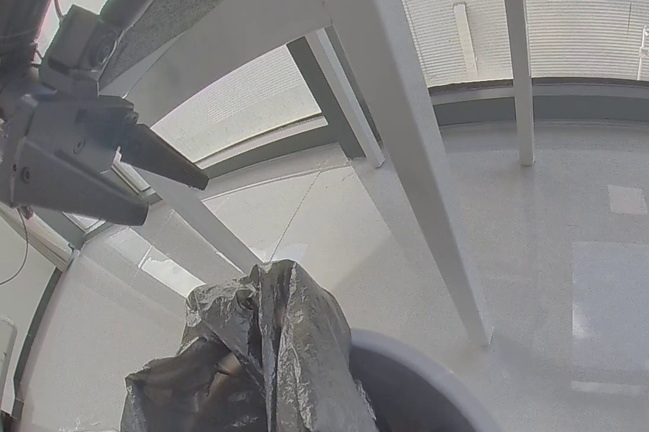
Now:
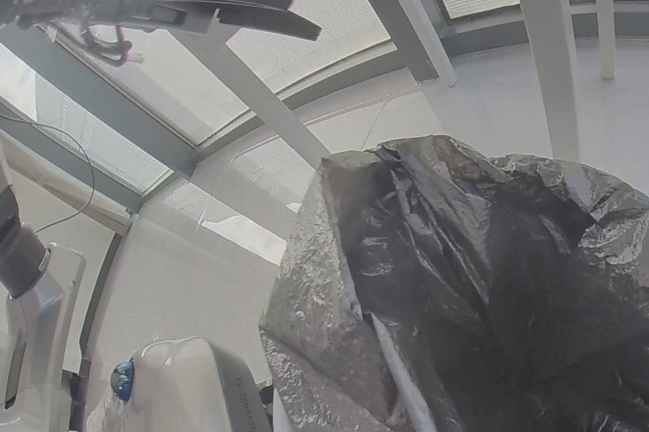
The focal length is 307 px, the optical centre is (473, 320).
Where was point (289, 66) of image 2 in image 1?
[231, 126]
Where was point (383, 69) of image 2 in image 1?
[315, 142]
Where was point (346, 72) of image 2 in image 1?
[284, 139]
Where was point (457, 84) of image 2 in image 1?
[384, 166]
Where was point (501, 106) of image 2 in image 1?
hidden
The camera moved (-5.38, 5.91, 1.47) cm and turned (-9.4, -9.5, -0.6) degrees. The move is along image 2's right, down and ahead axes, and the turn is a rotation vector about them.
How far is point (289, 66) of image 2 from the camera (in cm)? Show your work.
Match in image 1: (231, 126)
Lens distortion: too large to triangulate
Depth ≈ 67.6 cm
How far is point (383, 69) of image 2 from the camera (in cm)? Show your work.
Match in image 1: (315, 142)
Lens distortion: too large to triangulate
Depth ≈ 61.8 cm
